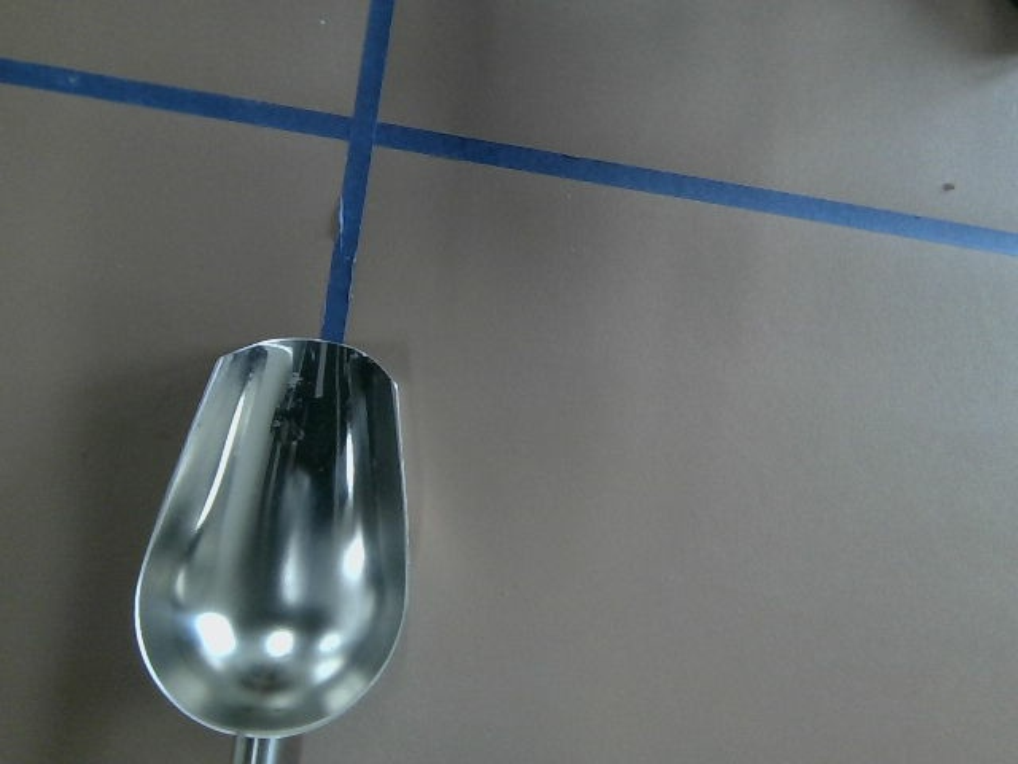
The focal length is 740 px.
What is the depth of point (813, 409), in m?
0.327
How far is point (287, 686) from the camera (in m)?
0.272
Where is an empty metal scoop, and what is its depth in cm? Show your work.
Position in the image: (279, 541)
Endpoints: (226, 732), (353, 349)
Apparent size = √((353 - 226)² + (732 - 349)²) = 404 px
Real size ≈ 14.9 cm
Distance from the camera = focal length × real size / apparent size = 740 × 14.9 / 404 = 27.3 cm
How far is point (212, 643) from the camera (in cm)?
27.2
